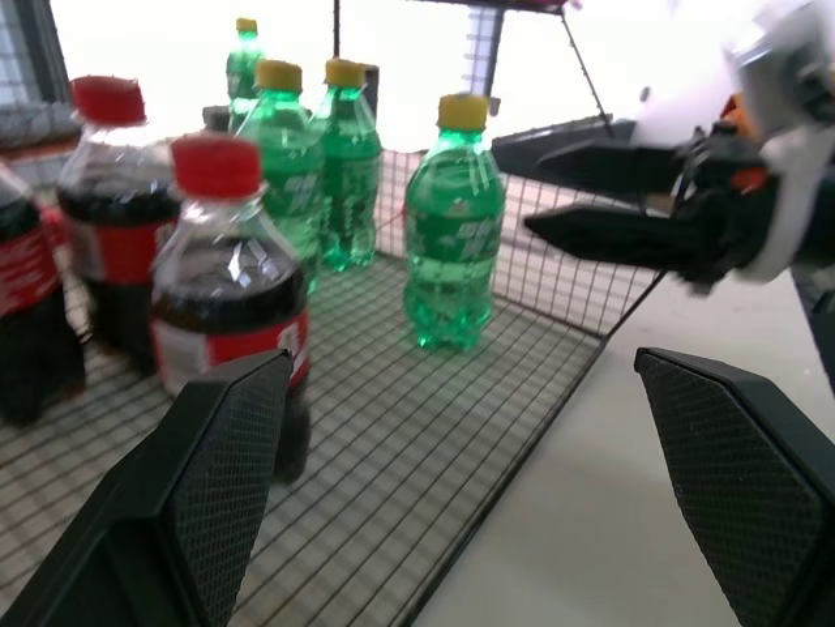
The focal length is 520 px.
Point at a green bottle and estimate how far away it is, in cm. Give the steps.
Location: (277, 124)
Opposite edges: (258, 63), (318, 271)
Size in pixels = √((318 - 258)² + (271 - 63)²) = 216 px
True size ≈ 14.7 cm
Depth = focal length × true size / size in pixels = 520 × 14.7 / 216 = 35.4 cm
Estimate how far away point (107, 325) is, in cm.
28.3
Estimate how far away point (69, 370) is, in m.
0.26
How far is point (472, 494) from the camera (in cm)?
25.4
